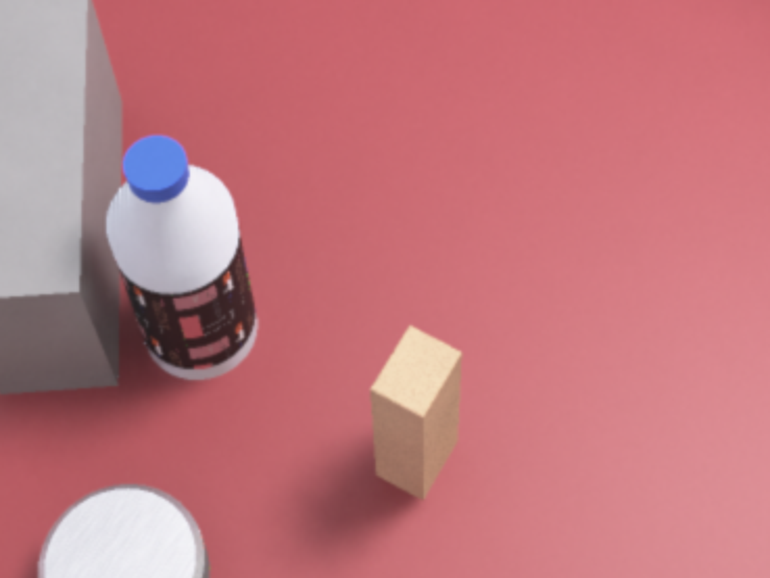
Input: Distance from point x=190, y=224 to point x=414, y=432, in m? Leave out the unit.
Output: 0.152
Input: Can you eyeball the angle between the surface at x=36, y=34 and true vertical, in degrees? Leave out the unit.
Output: 90
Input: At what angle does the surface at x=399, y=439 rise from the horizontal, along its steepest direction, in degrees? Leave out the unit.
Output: 90
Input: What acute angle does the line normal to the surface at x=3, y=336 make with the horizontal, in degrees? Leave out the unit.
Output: 0
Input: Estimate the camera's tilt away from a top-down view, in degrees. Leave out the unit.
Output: 25
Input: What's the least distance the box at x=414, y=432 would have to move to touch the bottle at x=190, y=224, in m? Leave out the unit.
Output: 0.100
